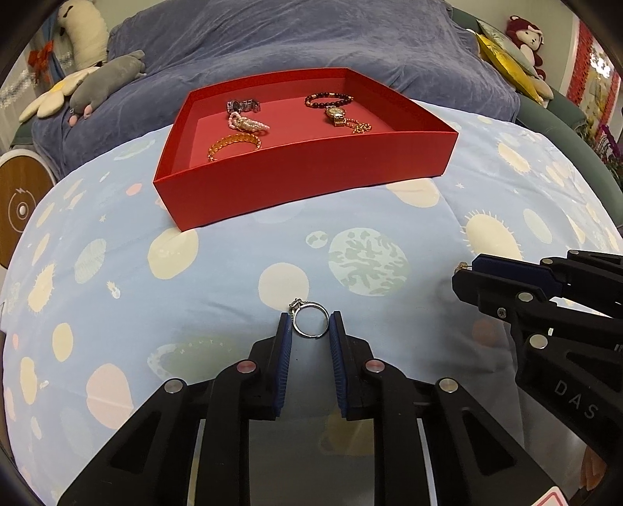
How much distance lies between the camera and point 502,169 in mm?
219

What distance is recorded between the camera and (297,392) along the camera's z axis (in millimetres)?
107

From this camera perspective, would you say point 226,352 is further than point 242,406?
Yes

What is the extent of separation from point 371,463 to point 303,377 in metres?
0.059

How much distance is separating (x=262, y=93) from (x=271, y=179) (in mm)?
237

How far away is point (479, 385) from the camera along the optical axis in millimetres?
102

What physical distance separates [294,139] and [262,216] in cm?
11.6

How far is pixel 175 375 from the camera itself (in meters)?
0.108

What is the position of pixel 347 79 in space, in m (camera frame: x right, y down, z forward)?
(0.054, -0.281, 0.290)

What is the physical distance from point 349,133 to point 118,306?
275 millimetres

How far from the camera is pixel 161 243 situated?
15.8 cm

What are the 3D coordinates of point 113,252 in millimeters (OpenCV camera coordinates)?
(-170, -8, 153)

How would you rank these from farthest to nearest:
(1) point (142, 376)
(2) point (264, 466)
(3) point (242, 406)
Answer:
(1) point (142, 376) > (2) point (264, 466) > (3) point (242, 406)

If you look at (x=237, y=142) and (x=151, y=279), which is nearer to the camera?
(x=151, y=279)

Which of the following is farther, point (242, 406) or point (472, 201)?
point (472, 201)

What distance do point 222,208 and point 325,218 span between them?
73 mm

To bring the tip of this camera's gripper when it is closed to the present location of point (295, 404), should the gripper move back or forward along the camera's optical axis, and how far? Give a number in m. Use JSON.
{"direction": "back", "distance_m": 0.027}

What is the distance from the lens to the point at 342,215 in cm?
16.9

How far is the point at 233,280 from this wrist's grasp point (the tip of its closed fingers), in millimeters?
55

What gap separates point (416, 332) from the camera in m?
0.124

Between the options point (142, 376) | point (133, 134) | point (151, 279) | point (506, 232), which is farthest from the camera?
point (133, 134)

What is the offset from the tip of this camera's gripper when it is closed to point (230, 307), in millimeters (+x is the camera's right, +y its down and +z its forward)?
(-48, -9, 2)

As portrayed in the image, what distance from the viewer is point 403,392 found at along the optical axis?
0.202ft

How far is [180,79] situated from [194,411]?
908 mm

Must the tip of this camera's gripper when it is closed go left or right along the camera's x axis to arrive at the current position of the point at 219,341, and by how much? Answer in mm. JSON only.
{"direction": "left", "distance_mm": 51}

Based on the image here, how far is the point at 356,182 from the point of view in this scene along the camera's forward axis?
179 millimetres

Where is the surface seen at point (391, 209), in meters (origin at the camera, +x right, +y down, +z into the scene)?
(0.059, -0.040, 0.175)
